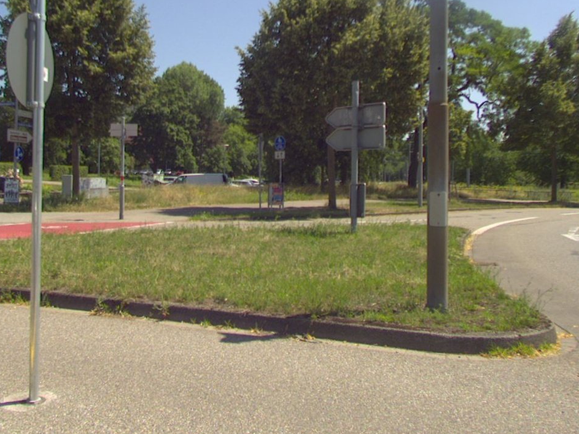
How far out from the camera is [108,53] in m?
25.4

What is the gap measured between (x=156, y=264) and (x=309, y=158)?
106 ft

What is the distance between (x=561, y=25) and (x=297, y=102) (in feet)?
78.6

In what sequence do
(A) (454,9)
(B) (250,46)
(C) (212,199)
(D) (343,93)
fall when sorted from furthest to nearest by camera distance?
(C) (212,199), (B) (250,46), (D) (343,93), (A) (454,9)

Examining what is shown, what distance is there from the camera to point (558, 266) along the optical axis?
35.8 feet

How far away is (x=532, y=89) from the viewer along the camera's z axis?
132 feet

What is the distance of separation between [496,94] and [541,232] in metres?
30.9

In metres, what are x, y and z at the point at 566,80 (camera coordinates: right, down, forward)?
(16.10, -7.90, 38.21)

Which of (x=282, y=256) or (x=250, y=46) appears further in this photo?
(x=250, y=46)

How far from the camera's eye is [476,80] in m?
40.3

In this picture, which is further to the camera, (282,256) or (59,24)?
(282,256)

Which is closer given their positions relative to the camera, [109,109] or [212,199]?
[109,109]

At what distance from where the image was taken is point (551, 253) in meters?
12.9

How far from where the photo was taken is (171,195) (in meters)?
31.1

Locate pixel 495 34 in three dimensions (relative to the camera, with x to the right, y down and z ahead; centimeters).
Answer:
(1459, -1275, 4554)

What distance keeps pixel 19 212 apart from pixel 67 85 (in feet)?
20.3

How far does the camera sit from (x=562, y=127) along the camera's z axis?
40429mm

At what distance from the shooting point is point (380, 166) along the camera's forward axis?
5315cm

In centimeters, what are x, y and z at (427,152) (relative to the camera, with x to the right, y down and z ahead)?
(641, -303, 3016)

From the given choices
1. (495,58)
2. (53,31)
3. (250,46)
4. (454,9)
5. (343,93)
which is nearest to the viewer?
(53,31)

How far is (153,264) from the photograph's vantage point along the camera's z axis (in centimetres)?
843

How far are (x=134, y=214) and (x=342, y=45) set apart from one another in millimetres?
10211

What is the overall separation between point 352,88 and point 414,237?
11576mm
